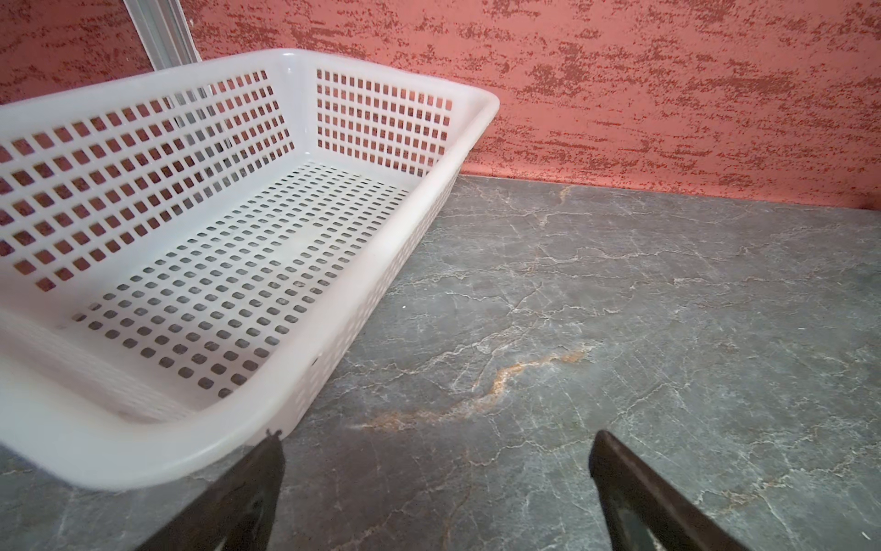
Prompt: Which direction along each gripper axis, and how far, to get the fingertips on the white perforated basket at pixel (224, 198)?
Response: About 20.7 cm left, 1.2 cm up and 24.7 cm forward.

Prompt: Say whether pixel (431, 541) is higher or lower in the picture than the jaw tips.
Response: Pixel (431, 541) is lower in the picture.

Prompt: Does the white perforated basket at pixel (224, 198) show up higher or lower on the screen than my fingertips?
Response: In the frame, the white perforated basket at pixel (224, 198) appears higher than the fingertips.

